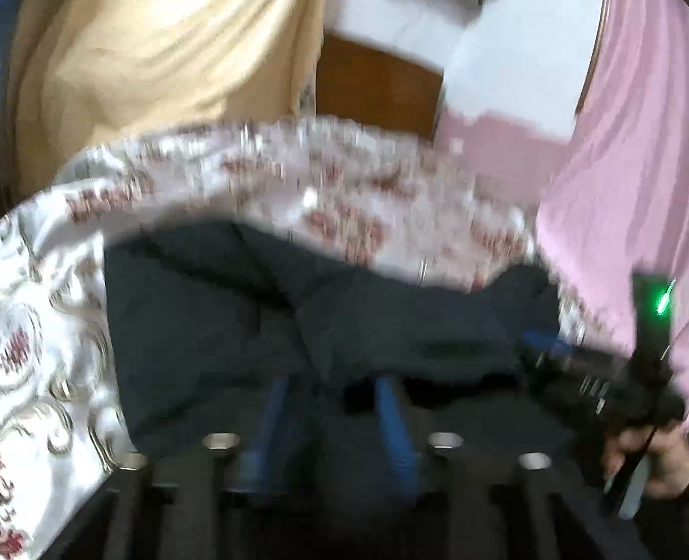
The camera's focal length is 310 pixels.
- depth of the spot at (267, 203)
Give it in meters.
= 0.478
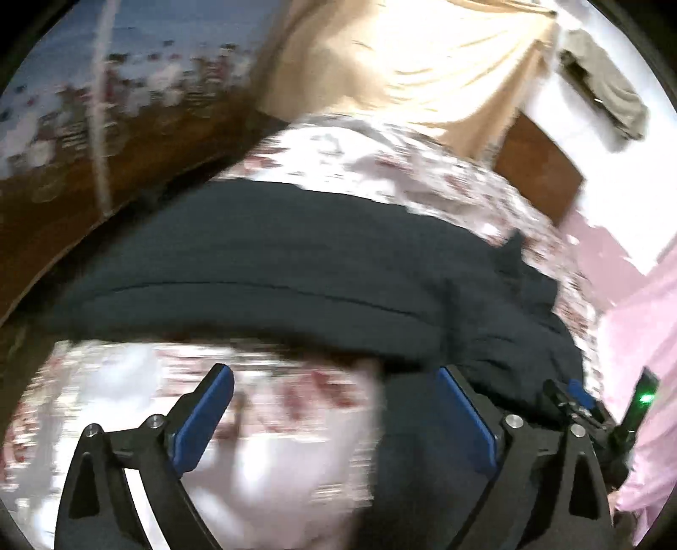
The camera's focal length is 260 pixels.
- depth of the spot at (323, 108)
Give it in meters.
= 0.864
